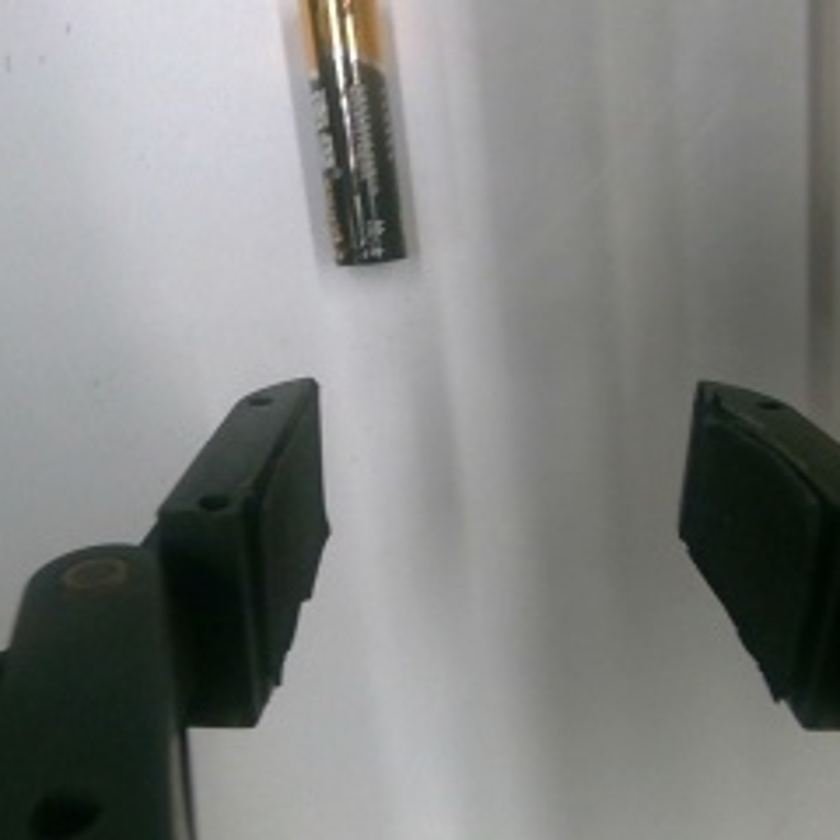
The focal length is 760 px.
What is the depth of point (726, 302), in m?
0.17
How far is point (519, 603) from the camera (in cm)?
17.7
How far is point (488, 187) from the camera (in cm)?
15.4
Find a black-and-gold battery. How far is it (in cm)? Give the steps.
Position in the image: (355, 239)
Edge pixels: (319, 134), (388, 126)
Span in pixels = sqrt((388 - 319)^2 + (134 - 126)^2) = 69 px
Real span: about 1.3 cm
Depth = focal length * real span / span in pixels = 760 * 1.3 / 69 = 14.3 cm
